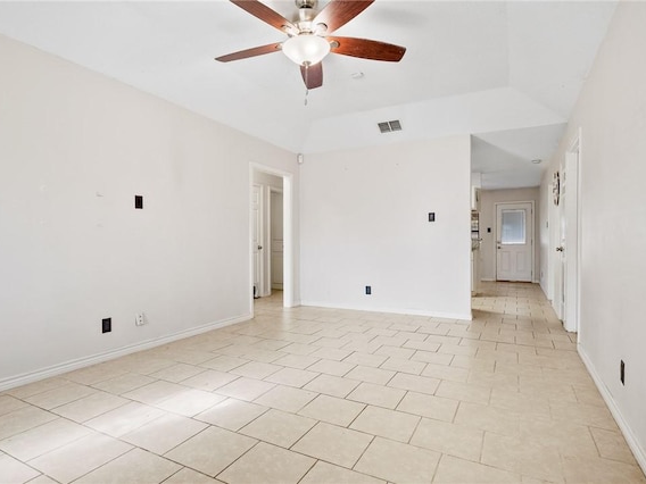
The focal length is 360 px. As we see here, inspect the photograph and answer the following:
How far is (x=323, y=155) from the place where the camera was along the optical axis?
550cm

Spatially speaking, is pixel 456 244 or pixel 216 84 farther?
pixel 456 244

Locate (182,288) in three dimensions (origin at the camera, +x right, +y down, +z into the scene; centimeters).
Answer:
(-145, 48, 374)

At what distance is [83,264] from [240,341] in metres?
1.55

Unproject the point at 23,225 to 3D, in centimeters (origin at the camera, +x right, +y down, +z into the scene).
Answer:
(-209, -11, 252)

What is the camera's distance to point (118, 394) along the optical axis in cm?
238

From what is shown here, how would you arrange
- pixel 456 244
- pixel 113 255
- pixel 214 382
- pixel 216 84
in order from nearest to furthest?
1. pixel 214 382
2. pixel 113 255
3. pixel 216 84
4. pixel 456 244

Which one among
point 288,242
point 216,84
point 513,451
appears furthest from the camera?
point 288,242

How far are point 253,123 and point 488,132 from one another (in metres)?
2.87

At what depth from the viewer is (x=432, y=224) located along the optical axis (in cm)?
479

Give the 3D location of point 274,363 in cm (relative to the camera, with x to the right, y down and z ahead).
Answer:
(-40, 101, 301)

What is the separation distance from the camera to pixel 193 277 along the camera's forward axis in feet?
12.7

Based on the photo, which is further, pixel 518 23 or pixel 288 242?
pixel 288 242

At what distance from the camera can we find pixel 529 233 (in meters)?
8.77

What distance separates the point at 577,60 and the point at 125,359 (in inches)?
172

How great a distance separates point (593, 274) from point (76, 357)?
395cm

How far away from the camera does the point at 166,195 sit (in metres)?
3.57

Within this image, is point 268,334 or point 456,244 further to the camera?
point 456,244

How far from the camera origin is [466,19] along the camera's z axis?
2.69 m

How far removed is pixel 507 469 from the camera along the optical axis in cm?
159

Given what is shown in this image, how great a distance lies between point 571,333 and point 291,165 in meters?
4.12

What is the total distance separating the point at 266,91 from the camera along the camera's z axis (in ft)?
13.2

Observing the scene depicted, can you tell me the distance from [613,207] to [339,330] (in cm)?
277
